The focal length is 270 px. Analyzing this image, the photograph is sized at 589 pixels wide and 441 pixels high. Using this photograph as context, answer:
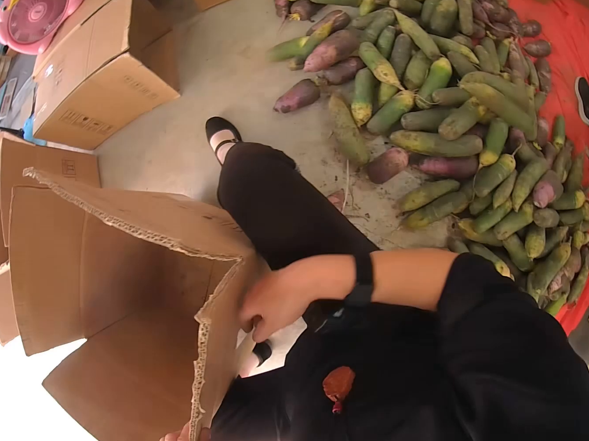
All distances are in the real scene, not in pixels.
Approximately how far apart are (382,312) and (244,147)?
0.957 feet

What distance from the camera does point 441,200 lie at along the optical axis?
0.648 metres

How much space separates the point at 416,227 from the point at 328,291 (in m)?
0.513

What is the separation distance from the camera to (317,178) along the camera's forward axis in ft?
2.423

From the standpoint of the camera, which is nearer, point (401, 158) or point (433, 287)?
point (433, 287)

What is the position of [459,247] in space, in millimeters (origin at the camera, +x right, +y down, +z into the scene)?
(455, 70, 648)

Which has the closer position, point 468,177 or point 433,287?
point 433,287

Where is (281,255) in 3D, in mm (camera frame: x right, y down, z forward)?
(-19, 50, 390)

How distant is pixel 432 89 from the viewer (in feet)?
1.925

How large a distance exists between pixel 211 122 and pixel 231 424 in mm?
778

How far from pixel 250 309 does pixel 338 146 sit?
54.9cm

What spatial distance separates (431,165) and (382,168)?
0.467 feet

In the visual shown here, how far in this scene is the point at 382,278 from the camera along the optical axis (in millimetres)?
262

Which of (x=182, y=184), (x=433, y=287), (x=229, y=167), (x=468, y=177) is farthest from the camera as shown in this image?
(x=182, y=184)

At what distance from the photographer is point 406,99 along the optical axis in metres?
0.626

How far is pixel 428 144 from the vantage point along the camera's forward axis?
0.612m

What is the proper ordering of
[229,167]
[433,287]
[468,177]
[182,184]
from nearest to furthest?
[433,287] < [229,167] < [468,177] < [182,184]

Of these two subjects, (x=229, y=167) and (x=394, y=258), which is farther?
(x=229, y=167)

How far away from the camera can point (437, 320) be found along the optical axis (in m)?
0.240

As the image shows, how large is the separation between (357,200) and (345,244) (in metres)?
0.348

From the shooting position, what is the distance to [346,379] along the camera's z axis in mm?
226

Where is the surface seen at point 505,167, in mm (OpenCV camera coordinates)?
(545, -148, 542)

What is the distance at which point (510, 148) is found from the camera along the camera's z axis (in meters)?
0.581
